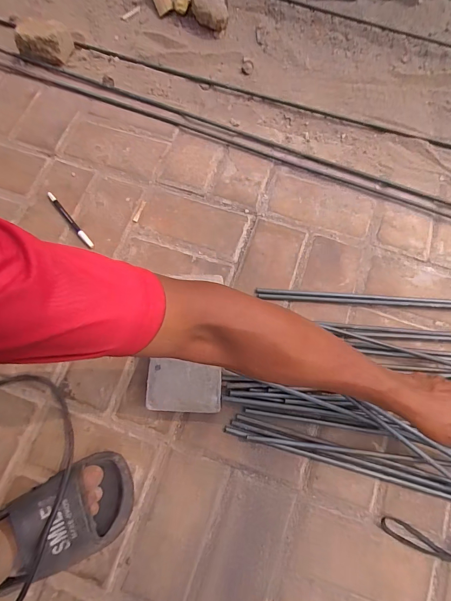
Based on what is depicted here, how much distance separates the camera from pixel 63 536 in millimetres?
437

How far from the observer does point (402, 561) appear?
1.500 ft

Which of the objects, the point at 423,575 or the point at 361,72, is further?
the point at 361,72

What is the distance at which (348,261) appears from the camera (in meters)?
0.59

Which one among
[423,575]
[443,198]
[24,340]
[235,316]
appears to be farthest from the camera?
[443,198]

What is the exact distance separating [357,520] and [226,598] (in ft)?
0.69

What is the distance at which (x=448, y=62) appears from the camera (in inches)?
27.63

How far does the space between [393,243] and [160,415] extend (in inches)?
19.68

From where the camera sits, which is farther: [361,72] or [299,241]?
[361,72]

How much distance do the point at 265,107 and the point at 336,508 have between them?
2.495ft

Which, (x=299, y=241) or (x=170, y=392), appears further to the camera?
(x=299, y=241)

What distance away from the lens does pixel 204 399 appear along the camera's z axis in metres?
0.47

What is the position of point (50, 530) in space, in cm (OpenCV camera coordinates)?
(-22.7, 29.9, 43.2)

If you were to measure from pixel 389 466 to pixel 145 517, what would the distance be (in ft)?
1.20

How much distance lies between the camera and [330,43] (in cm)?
73.3

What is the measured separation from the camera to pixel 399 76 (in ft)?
2.35

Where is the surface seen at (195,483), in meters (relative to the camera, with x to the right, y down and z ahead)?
(-0.045, 0.274, 0.496)

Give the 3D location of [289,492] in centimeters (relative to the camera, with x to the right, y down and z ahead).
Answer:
(9.5, 28.5, 48.8)

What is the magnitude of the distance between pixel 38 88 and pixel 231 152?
0.45 meters

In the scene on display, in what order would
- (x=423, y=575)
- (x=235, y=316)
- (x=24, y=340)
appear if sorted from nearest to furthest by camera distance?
(x=24, y=340), (x=235, y=316), (x=423, y=575)

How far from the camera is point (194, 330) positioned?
269 millimetres

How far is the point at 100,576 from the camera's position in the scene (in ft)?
1.52

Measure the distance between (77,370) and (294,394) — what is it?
35.3 cm
